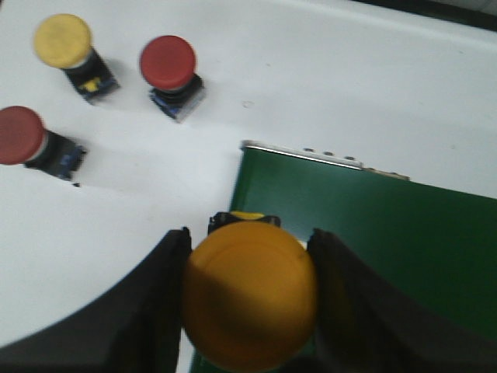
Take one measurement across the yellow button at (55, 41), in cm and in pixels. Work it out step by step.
Actual span ≈ 3.6 cm
Edges: (34, 41), (91, 41)
Span in pixels = 91 − 34 = 57 px
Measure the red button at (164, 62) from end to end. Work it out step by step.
Actual span ≈ 3.6 cm
Edges: (140, 62), (195, 62)
Span in pixels = 195 − 140 = 55 px
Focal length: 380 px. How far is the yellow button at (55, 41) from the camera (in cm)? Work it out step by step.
Distance from the camera = focal length × actual span ÷ span in pixels = 380 × 3.6 ÷ 57 = 24.0 cm
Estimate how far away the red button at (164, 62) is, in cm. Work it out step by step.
Distance from the camera = focal length × actual span ÷ span in pixels = 380 × 3.6 ÷ 55 = 24.9 cm
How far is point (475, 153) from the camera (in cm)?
32.9
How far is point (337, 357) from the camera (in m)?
0.094
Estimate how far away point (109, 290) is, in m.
0.084
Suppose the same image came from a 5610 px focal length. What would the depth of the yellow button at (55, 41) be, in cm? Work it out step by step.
Distance from the camera = focal length × actual span ÷ span in pixels = 5610 × 3.6 ÷ 57 = 354.3 cm
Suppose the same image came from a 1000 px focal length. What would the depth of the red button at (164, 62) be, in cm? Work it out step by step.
Distance from the camera = focal length × actual span ÷ span in pixels = 1000 × 3.6 ÷ 55 = 65.5 cm
